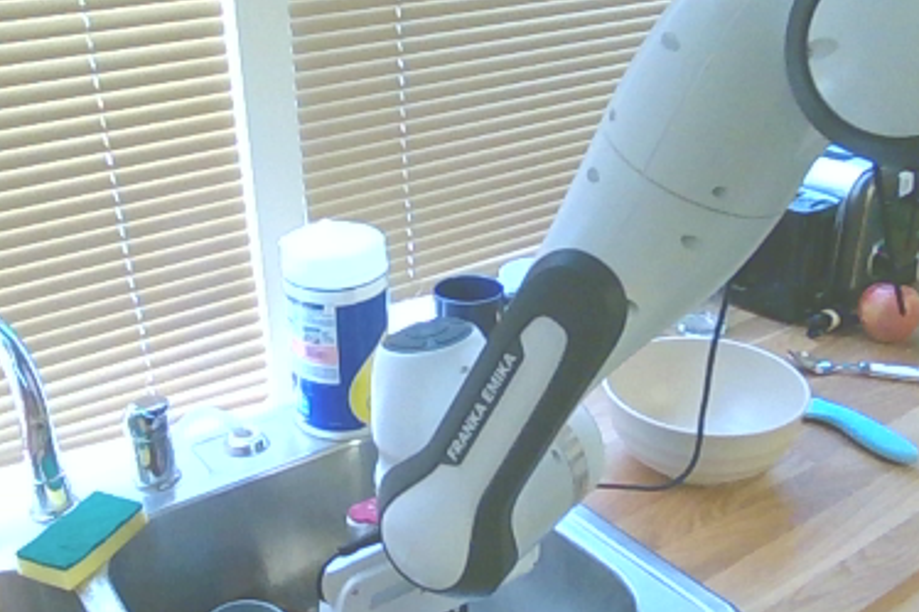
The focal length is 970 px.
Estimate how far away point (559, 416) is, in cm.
53.5
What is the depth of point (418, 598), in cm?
77.4
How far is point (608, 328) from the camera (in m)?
0.509
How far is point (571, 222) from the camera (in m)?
0.527
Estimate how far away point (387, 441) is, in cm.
71.4
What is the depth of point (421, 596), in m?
0.774
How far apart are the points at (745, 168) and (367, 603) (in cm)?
44.8
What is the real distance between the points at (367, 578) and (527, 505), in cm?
18.4
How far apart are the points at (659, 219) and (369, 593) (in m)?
0.392
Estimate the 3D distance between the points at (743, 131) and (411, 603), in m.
0.470
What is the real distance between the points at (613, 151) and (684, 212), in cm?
5.0
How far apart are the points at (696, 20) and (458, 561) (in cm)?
33.2
